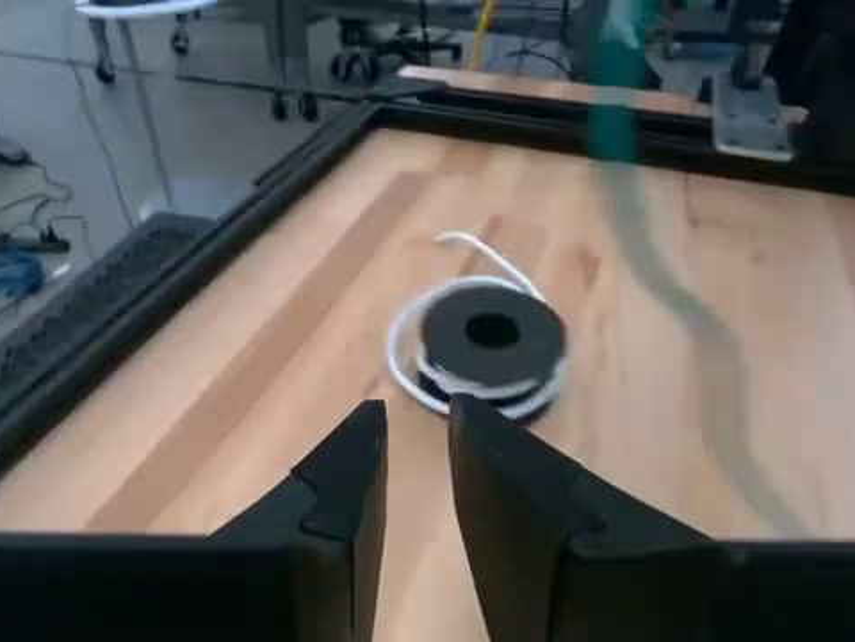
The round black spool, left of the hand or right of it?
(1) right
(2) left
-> 1
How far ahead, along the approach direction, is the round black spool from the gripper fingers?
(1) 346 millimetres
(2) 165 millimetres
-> 2
